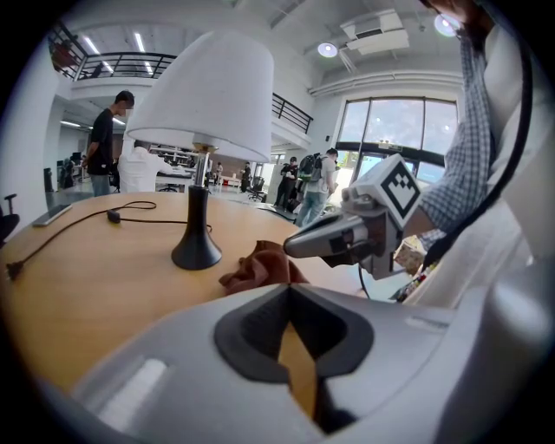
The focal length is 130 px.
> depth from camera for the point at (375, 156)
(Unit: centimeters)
about 283.3 centimeters
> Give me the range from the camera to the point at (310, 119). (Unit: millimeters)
about 3846 millimeters
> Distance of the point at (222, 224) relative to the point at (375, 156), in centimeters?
about 399.6 centimeters
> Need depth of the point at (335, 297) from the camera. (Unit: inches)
about 3.1 inches
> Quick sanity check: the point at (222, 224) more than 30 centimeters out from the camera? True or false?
true
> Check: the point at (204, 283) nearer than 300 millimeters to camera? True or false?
true
